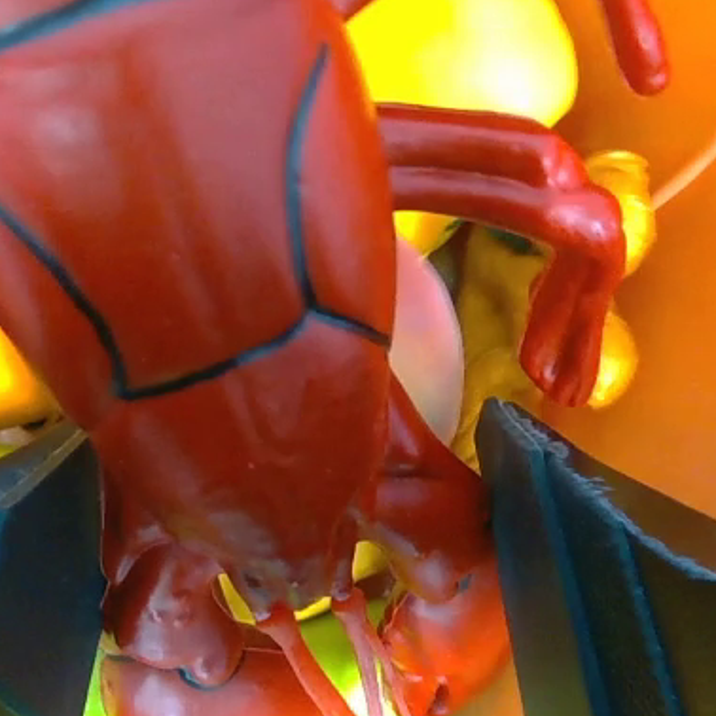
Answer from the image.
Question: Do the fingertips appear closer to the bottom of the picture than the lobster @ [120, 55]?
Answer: yes

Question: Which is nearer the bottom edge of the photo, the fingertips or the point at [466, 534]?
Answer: the point at [466, 534]

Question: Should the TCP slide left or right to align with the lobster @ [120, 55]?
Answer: left

